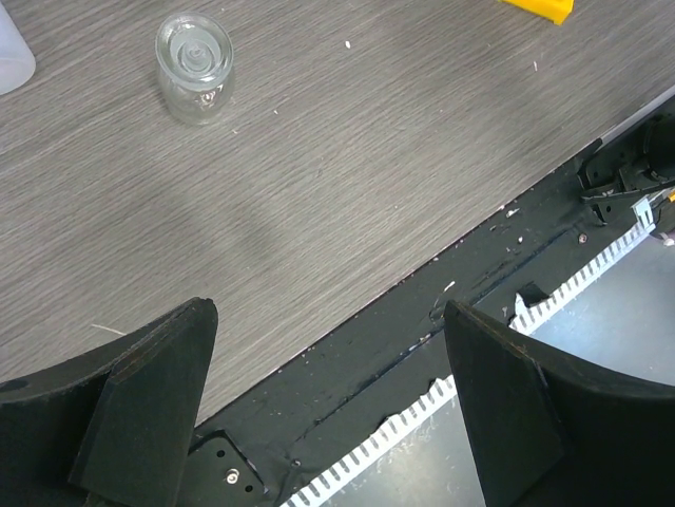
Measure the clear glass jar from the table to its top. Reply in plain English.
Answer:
Its top is 8.9 cm up.
